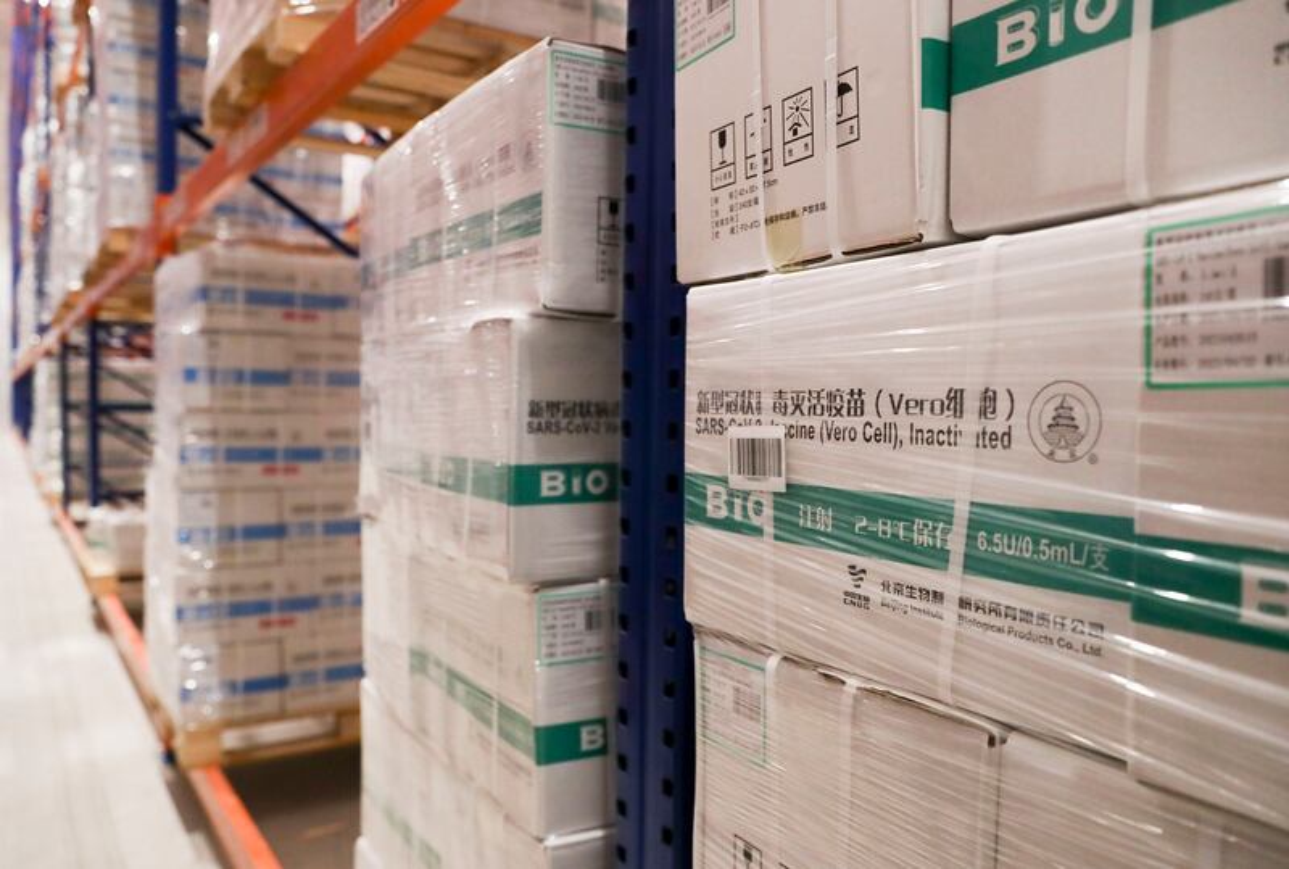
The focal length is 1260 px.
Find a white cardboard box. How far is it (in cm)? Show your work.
Location: (497, 681)
Endpoints: (364, 532), (609, 816)
Apparent span = sqrt((609 - 364)^2 + (816 - 532)^2) = 375 px
Real span: about 54.0 cm
Depth = focal length * real span / apparent span = 1260 * 54.0 / 375 = 181.4 cm
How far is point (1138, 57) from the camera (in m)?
1.07
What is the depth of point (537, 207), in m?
1.72
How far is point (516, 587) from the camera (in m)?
1.78
